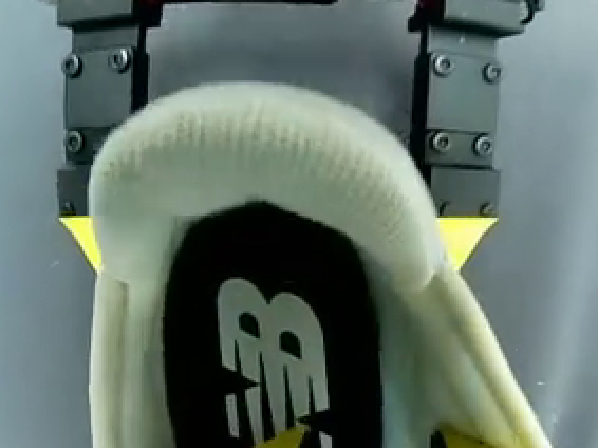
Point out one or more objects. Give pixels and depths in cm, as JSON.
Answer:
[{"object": "black insole", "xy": [256, 345], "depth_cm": 12.0}]

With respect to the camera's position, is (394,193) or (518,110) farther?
(518,110)

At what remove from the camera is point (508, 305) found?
0.518ft

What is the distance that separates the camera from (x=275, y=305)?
121 mm

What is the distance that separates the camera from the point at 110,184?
7.6cm

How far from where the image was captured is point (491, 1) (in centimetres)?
9.2

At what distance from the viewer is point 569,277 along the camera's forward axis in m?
0.16

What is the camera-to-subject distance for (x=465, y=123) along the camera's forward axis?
0.11m

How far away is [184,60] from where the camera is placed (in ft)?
0.59

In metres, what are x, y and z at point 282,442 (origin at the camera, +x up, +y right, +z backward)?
(-0.054, -0.006, -0.102)

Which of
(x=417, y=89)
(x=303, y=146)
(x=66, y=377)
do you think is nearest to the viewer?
(x=303, y=146)

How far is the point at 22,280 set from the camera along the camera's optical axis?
0.16 metres

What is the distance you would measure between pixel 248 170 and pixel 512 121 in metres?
0.15

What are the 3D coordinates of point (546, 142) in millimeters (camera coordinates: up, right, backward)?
(38, 108, -174)

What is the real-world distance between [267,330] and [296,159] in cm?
6.3

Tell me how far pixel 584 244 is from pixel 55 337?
221 millimetres

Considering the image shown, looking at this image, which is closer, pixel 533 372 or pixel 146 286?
pixel 146 286

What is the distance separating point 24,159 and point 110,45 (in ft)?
0.33
